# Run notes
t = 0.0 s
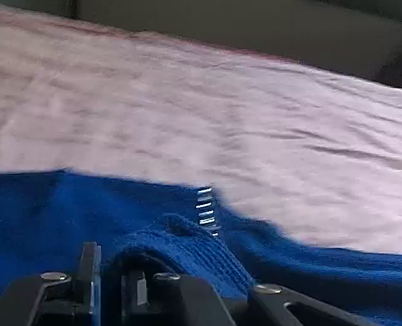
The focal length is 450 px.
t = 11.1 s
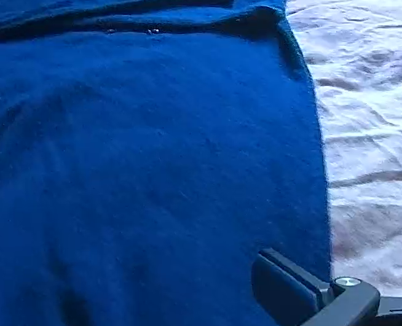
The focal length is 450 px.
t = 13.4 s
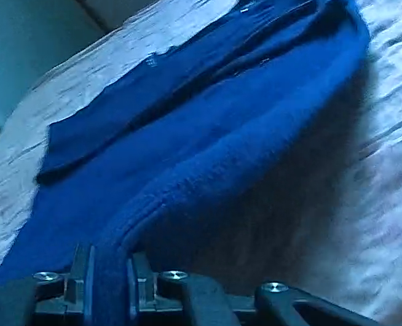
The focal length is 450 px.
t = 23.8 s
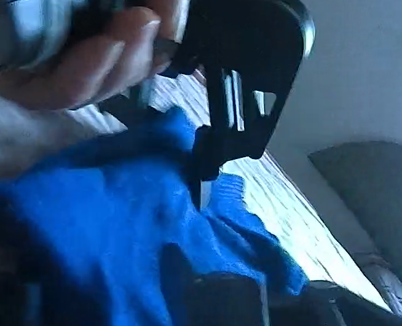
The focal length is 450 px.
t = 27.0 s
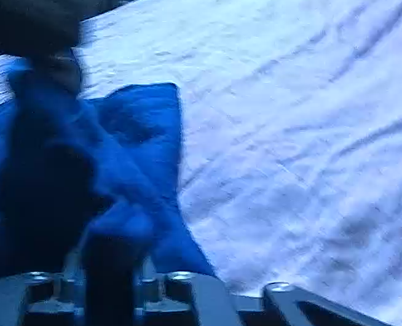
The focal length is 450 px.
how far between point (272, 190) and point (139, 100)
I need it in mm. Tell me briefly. The Euclidean distance from point (272, 190) to point (139, 100) measures 116 mm.
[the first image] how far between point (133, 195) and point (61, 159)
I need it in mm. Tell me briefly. Straight-line distance, point (133, 195) to point (61, 159): 68 mm.
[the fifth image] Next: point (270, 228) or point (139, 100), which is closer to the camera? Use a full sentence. Of point (270, 228) and point (139, 100), the lower depth value goes to point (270, 228).
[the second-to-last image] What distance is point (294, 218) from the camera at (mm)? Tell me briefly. Point (294, 218) appears at a camera distance of 546 mm.
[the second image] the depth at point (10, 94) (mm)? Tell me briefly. Point (10, 94) lies at roughly 275 mm from the camera.
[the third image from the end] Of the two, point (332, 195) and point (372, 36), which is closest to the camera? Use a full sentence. Comparing point (332, 195) with point (372, 36), the nearer to the camera is point (332, 195).
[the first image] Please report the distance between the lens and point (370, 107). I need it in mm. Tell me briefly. The picture puts point (370, 107) at a depth of 475 mm.
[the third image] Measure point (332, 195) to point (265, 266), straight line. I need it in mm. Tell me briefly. The estimated distance from point (265, 266) to point (332, 195) is 52 mm.
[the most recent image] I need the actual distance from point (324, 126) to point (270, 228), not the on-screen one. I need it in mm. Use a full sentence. The vector from point (324, 126) to point (270, 228) has a length of 80 mm.
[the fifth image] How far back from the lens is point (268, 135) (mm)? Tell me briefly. In camera coordinates, point (268, 135) has a depth of 249 mm.
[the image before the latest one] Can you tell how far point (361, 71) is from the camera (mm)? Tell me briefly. By my estimate, point (361, 71) is 1414 mm from the camera.
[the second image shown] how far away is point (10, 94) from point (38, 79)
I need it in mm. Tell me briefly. Going straight from point (38, 79) to point (10, 94) covers 22 mm.
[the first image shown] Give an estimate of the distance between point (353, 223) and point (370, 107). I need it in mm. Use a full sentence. The vector from point (353, 223) to point (370, 107) has a length of 229 mm.
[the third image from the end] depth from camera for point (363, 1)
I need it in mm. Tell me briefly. Point (363, 1) lies at roughly 372 mm from the camera.
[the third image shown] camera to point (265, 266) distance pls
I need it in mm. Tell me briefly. Point (265, 266) lies at roughly 242 mm from the camera.
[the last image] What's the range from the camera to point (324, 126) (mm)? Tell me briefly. Looking through the camera, point (324, 126) is about 242 mm away.
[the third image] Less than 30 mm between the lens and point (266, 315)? No.
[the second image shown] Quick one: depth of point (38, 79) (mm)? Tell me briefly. The camera depth at point (38, 79) is 288 mm.
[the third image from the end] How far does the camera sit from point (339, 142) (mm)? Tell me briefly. From the lens, point (339, 142) is about 265 mm away.
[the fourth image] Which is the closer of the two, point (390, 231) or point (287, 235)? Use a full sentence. Of the two, point (390, 231) and point (287, 235), the one nearest the camera is point (287, 235).
